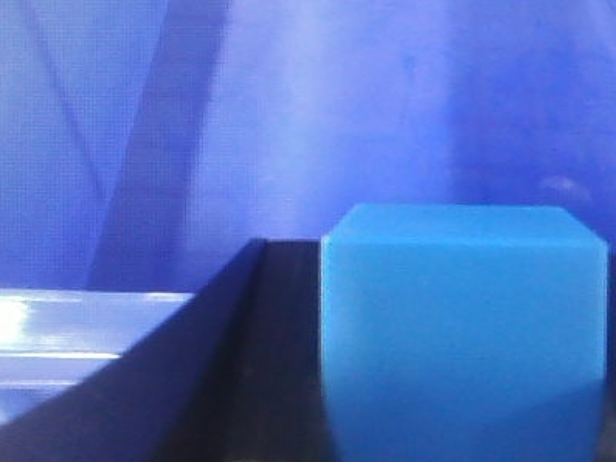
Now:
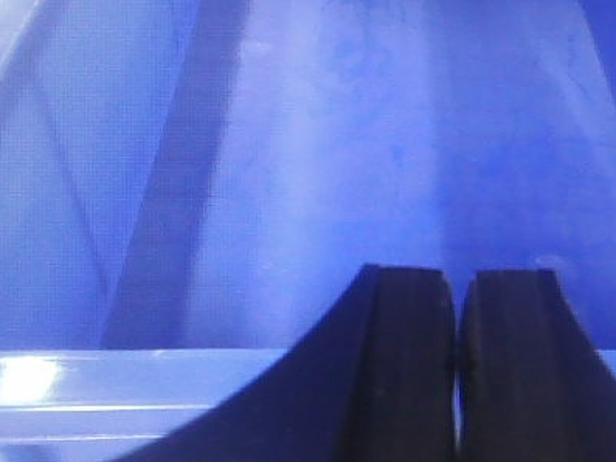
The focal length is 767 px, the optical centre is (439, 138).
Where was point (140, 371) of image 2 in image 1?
[121, 315]
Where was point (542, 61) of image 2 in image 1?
out of view
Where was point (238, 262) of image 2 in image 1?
[238, 172]
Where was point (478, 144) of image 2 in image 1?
[494, 56]
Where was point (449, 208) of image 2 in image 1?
[460, 124]
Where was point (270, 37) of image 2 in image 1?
out of view
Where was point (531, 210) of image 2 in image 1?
[546, 129]
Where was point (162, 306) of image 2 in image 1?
[159, 214]
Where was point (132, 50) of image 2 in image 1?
out of view
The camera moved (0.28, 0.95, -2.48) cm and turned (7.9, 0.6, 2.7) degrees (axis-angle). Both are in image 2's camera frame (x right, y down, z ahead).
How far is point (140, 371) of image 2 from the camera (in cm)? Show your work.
Same point in image 1: (121, 315)
Lens distortion: small
With the camera's turn undone = (121, 315) rotated by (-7.9, -0.6, -2.7) degrees = (109, 448)
Shift in y = 448 - 371 = 77 px
Pixels from centre = 448 - 138 = 310 px
Depth = (focal length * move down - pixels from centre * move ahead) / shift = (767 * 0.95 - 310 * (-2.48)) / 77 = (728.65 - (-768.8)) / 77 = 1497.45 / 77 = 19.4 cm
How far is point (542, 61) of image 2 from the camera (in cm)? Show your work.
Same point in image 1: out of view, so can't triangulate
Estimated depth ≈ 59.3 cm
